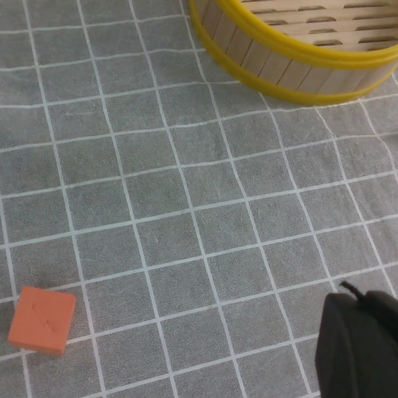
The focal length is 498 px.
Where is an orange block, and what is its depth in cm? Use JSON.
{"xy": [41, 321], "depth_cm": 31.8}
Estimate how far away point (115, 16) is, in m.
0.474
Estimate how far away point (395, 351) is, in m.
0.092
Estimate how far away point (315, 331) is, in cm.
38.5
